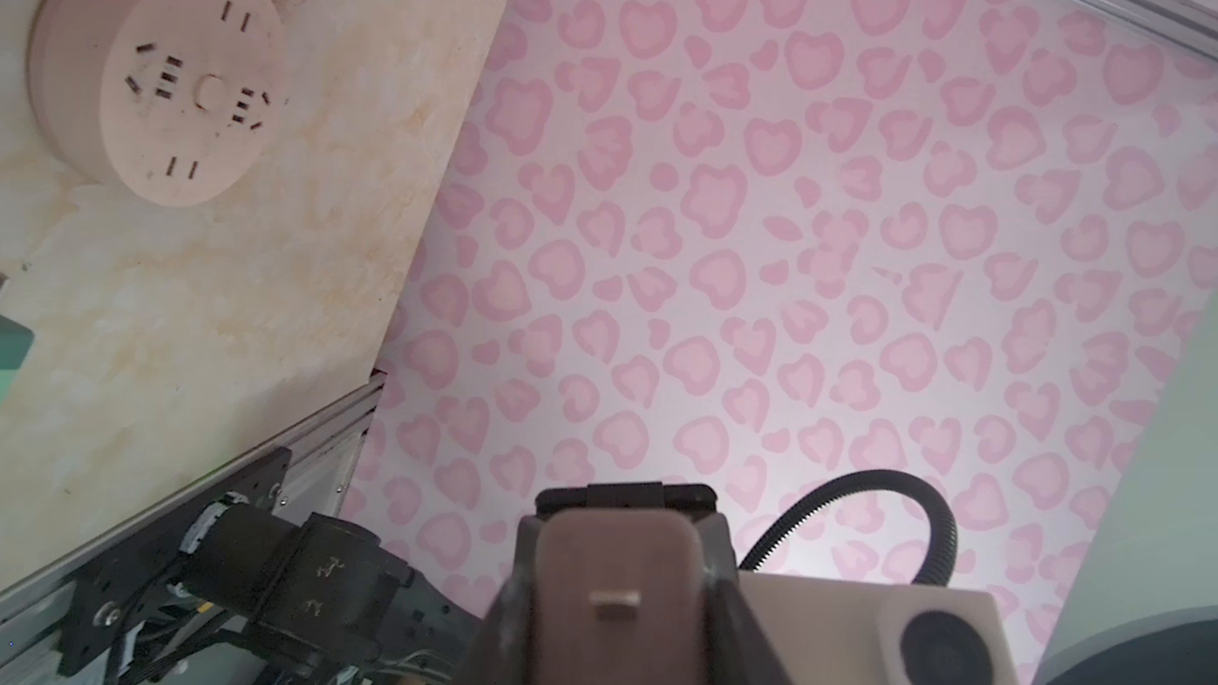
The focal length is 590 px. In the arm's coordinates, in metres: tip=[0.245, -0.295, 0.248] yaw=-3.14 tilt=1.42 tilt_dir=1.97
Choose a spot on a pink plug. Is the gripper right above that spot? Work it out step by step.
Pink plug: pixel (622, 650)
Where the gripper would land: left of the picture
Error right in the picture ≈ 0.003 m
Error up in the picture ≈ 0.011 m
Picture right, in the arm's axes = (cos(yaw), sin(yaw)) = (cos(-3.14), sin(-3.14)) = (-1.000, -0.002)
Picture up, in the arm's axes = (-sin(yaw), cos(yaw)) = (0.002, -1.000)
Move = error right × picture right + error up × picture up = 0.003 × (-1.000, -0.002) + 0.011 × (0.002, -1.000) = (-0.003, -0.011) m
Goal = tip + move = (0.245, -0.295) + (-0.003, -0.011) = (0.242, -0.306) m
Length of the move = √((-0.003)² + (-0.011)²) = 0.011 m
Lined up (within 0.02 m)? 0.011 < 0.02, so yes
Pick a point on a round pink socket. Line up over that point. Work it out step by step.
Round pink socket: pixel (164, 71)
Where the gripper would land: left of the picture
Error right in the picture ≈ 0.052 m
Error up in the picture ≈ -0.144 m
Picture right, in the arm's axes = (cos(yaw), sin(yaw)) = (cos(-3.14), sin(-3.14)) = (-1.000, -0.002)
Picture up, in the arm's axes = (-sin(yaw), cos(yaw)) = (0.002, -1.000)
Move = error right × picture right + error up × picture up = 0.052 × (-1.000, -0.002) + (-0.144) × (0.002, -1.000) = (-0.052, 0.144) m
Goal = tip + move = (0.245, -0.295) + (-0.052, 0.144) = (0.193, -0.151) m
Length of the move = √((-0.052)² + 0.144²) = 0.153 m
Lined up to begin with (within 0.02 m)? 0.153 ≥ 0.02, so no
